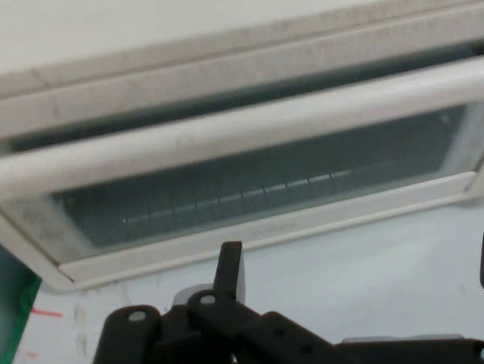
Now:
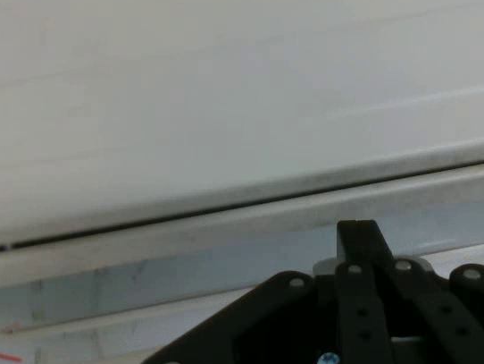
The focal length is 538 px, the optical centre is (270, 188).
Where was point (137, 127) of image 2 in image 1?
[178, 7]
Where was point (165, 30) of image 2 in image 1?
out of view
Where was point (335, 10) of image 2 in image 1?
out of view
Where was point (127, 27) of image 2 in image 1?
out of view
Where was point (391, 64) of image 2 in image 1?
out of view
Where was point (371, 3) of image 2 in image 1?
out of view
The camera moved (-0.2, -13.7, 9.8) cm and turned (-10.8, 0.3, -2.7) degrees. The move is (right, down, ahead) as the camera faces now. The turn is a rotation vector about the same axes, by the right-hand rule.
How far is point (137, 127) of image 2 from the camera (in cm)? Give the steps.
Match in image 1: (178, 7)
Lens distortion: small
Corrected for the turn = (178, 7) rotated by (10.8, -0.3, 2.7) degrees = (179, -120)
Shift in y = -120 - 127 = -247 px
Pixels from centre = -120 - 188 = -308 px
Depth = (focal length * move down - pixels from centre * move ahead) / shift = (538 * (-13.7) - (-308) * 9.8) / (-247) = (-7370.6 - (-3018.4)) / (-247) = -4352.2 / (-247) = 17.6 cm
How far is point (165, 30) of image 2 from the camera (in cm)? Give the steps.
Match in image 1: out of view, so can't triangulate
Depth by eye ~ 18.0 cm
